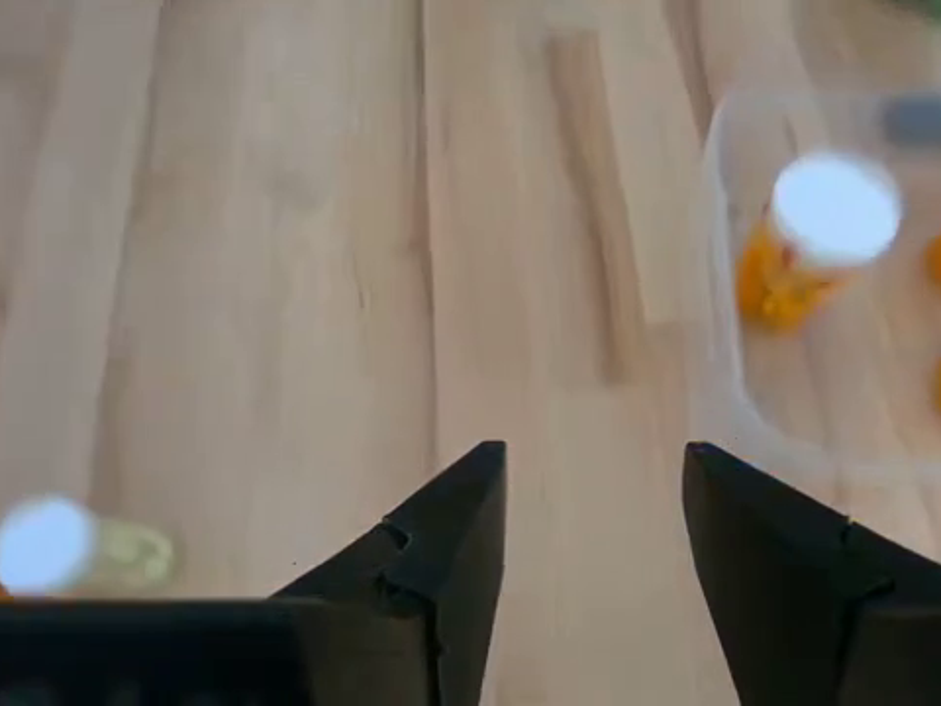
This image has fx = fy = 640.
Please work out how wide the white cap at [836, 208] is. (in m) 0.047 m
